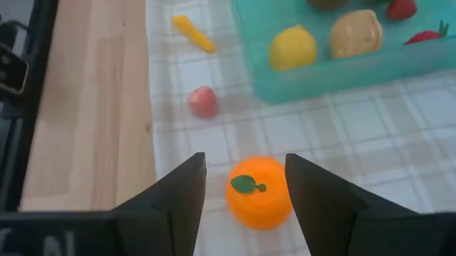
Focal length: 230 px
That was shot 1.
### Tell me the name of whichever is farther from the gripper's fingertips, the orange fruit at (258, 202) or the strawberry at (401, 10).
strawberry

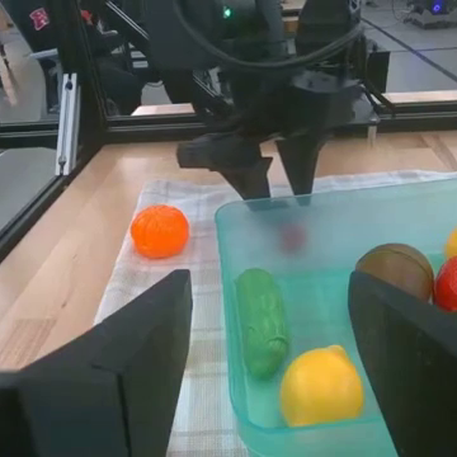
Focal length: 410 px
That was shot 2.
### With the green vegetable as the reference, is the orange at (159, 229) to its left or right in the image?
left

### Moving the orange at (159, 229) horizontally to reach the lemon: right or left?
right

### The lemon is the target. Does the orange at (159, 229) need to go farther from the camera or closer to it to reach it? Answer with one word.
closer

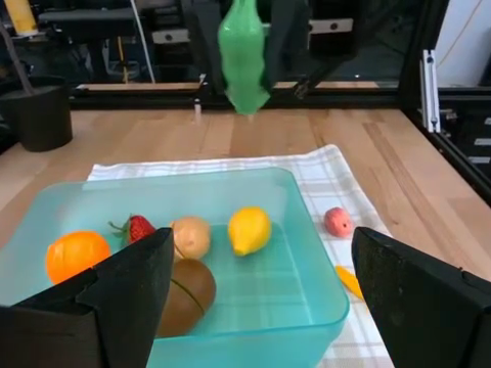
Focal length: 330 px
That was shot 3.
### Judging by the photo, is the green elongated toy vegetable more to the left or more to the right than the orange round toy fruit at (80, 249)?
right

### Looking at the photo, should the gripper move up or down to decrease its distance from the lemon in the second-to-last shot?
down

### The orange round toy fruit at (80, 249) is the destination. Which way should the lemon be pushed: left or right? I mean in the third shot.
left

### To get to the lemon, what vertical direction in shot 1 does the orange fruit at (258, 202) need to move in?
up

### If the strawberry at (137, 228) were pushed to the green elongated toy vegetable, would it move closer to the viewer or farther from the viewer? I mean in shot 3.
closer

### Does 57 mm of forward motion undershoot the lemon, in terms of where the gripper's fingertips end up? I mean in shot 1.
yes

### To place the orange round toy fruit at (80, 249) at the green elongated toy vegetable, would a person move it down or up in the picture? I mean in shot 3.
up

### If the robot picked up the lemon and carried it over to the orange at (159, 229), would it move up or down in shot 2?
up

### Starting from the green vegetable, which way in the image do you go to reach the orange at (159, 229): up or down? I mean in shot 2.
up

